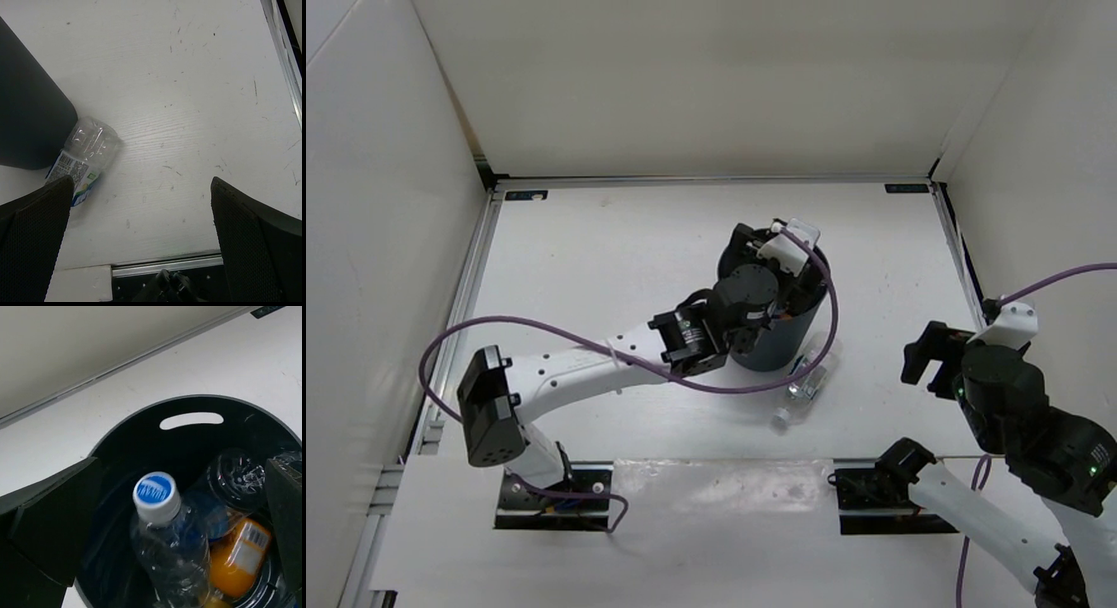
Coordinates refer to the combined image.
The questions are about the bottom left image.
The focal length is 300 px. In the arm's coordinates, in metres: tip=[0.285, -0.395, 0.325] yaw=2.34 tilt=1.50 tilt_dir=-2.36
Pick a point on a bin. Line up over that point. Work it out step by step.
Bin: pixel (192, 402)
Where the gripper would land: (216, 577)
Offset right in the image ≈ -0.005 m
Offset up in the image ≈ 0.112 m
Image right, in the arm's axes = (cos(yaw), sin(yaw)) = (cos(2.34), sin(2.34)) = (-0.696, 0.718)
Image up, in the arm's axes = (-sin(yaw), cos(yaw)) = (-0.718, -0.696)
Move = offset right × image right + offset up × image up = -0.005 × (-0.696, 0.718) + 0.112 × (-0.718, -0.696) = (-0.077, -0.082) m
Goal = tip + move = (0.285, -0.395) + (-0.077, -0.082) = (0.208, -0.477) m
Distance to move = √((-0.077)² + (-0.082)²) = 0.112 m
Lined up before moving (within 0.02 m)? 0.112 ≥ 0.02, so no
